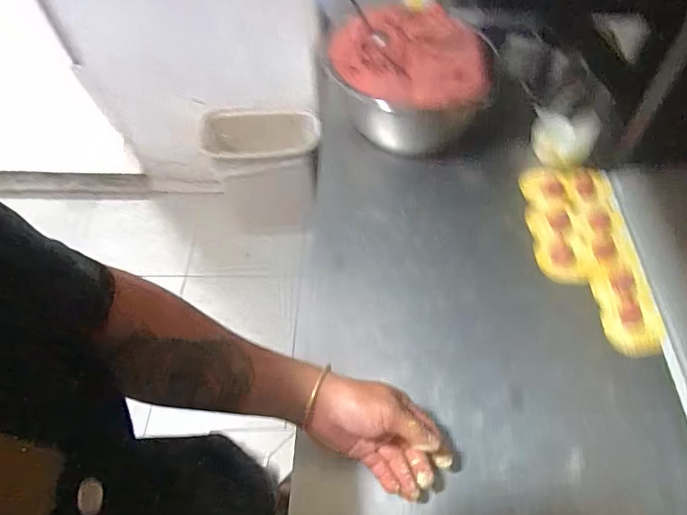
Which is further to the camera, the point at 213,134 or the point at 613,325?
the point at 213,134

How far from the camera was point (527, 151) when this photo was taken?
760 millimetres

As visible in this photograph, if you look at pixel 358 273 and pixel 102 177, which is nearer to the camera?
pixel 358 273

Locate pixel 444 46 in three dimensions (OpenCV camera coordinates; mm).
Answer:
(168, -341, 744)

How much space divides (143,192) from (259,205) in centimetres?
43.0

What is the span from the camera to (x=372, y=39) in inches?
29.81

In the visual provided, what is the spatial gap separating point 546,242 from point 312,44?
80.2cm

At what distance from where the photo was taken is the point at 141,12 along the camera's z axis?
4.665 ft

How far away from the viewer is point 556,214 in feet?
2.24

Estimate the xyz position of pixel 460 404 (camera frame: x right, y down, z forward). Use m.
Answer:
(0.143, 0.180, 0.526)

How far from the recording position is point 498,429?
1.678 ft

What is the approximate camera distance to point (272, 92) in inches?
55.57

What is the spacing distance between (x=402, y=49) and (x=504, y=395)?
594 millimetres

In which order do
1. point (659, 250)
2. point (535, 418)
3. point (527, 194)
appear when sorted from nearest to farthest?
1. point (535, 418)
2. point (527, 194)
3. point (659, 250)

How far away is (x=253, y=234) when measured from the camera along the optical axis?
67.08 inches

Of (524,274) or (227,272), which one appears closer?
(524,274)

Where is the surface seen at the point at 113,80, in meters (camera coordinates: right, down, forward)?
(-0.718, -0.558, 1.634)

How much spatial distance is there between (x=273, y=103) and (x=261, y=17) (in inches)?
10.82

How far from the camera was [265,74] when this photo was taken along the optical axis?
136.2 cm

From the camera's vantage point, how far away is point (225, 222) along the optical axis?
1723mm

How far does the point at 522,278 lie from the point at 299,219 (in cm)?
112.3

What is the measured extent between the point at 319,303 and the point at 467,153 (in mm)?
929

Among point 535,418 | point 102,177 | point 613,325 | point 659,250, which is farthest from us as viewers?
point 102,177
